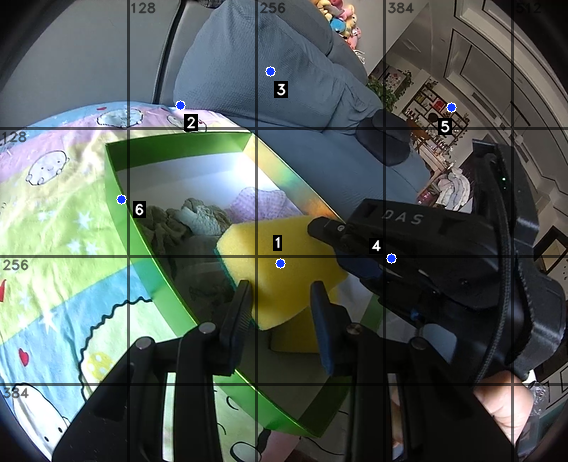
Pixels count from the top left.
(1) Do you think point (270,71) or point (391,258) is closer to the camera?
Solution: point (391,258)
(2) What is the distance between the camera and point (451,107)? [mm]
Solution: about 2899 mm
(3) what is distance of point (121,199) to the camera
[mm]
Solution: about 120 mm
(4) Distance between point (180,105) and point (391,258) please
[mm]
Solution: about 560 mm
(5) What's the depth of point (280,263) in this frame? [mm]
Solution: about 134 mm
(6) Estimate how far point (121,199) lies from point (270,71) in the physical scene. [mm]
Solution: about 501 mm
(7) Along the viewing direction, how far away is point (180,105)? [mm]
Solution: about 429 mm
